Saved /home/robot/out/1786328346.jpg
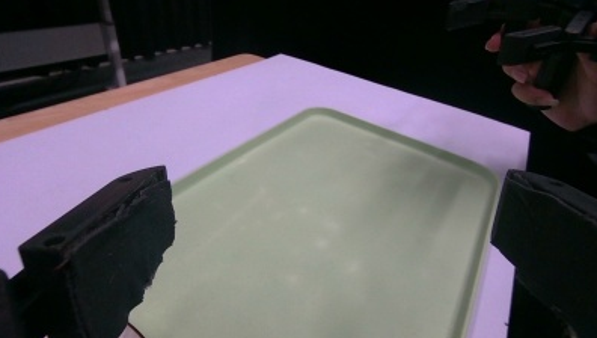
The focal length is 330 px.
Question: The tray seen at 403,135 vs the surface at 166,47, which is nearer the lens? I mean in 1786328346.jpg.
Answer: the tray seen at 403,135

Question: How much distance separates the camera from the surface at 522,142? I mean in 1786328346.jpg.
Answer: ~0.493 m

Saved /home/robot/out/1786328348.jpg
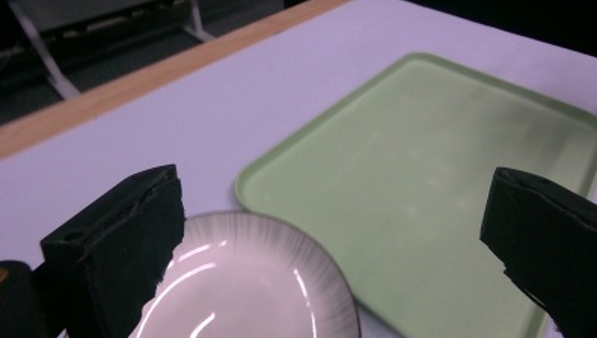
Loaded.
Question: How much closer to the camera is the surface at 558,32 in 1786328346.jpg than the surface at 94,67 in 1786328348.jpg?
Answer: 1.383 m

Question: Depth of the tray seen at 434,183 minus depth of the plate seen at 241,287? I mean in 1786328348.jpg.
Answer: ~0.075 m

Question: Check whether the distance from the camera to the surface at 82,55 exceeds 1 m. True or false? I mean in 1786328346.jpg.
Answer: true

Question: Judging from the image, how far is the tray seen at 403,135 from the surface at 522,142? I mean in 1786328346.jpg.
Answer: ~0.207 m

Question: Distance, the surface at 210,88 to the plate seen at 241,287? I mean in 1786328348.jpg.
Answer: ~0.285 m

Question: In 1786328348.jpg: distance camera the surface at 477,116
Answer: ~0.402 m

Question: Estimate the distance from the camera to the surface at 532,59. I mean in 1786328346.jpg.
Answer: ~0.256 m

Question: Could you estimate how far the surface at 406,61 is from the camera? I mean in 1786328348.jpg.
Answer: ~0.486 m

